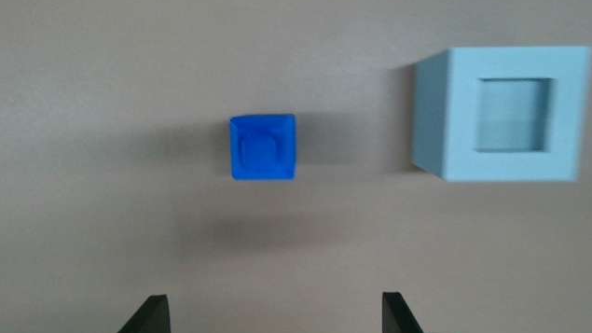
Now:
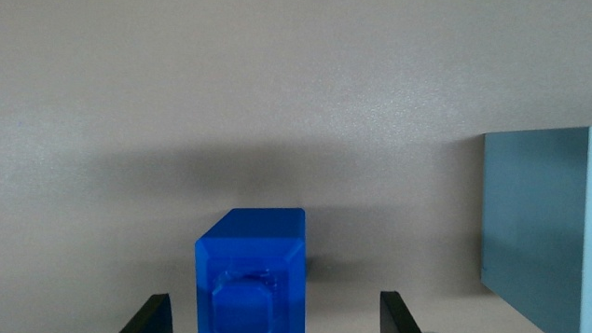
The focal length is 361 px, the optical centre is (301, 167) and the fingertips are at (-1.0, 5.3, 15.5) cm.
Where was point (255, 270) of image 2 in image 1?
[266, 132]
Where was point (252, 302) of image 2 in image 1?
[264, 147]
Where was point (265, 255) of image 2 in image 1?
[271, 124]
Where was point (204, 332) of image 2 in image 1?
[237, 166]
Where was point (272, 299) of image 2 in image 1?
[276, 147]
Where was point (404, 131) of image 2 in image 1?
[361, 61]
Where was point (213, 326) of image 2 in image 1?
[242, 164]
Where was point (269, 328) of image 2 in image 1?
[274, 164]
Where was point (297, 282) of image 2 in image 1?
[289, 139]
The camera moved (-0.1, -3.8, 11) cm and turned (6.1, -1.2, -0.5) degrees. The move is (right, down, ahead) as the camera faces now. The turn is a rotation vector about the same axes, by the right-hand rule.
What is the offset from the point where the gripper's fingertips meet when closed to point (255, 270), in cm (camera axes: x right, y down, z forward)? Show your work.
Same point in image 1: (266, 132)
Lens distortion: small
With the camera's turn undone = (266, 132) rotated by (-6.1, 1.2, 0.5) degrees = (274, 170)
Parallax in y = 170 - 270 = -100 px
Pixels from centre = 170 - 167 = 3 px
Depth = (focal length * move down - pixels from centre * move ahead) / parallax = (361 * (-3.8) - 3 * 11) / (-100) = (-1371.8 - 33) / (-100) = -1404.8 / (-100) = 14.0 cm
Right of the camera = (x - centre x) * depth / focal length = (255 - 301) * 14.0 / 361 = -1.8 cm
Down from the camera = (y - centre y) * depth / focal length = (270 - 167) * 14.0 / 361 = 4.0 cm
From the fingertips = (right, down, depth) - fingertips = (-1.8, 4.0, 14.0) - (-1.0, 5.3, 15.5) = (-0.8, -1.3, -1.5) cm
Between the fingers? maybe
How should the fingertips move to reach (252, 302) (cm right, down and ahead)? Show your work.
Same point in image 1: (264, 147)
Lens distortion: small
With the camera's turn undone = (264, 147) rotated by (-6.1, 1.2, 0.5) degrees = (272, 185)
Parallax in y = 185 - 302 = -117 px
Pixels from centre = 185 - 167 = 18 px
Depth = (focal length * move down - pixels from centre * move ahead) / parallax = (361 * (-3.8) - 18 * 11) / (-117) = (-1371.8 - 198) / (-117) = -1569.8 / (-117) = 13.4 cm
Right of the camera = (x - centre x) * depth / focal length = (252 - 301) * 13.4 / 361 = -1.8 cm
Down from the camera = (y - centre y) * depth / focal length = (302 - 167) * 13.4 / 361 = 5.0 cm
From the fingertips = (right, down, depth) - fingertips = (-1.8, 5.0, 13.4) - (-1.0, 5.3, 15.5) = (-0.8, -0.3, -2.1) cm
Between the fingers? yes
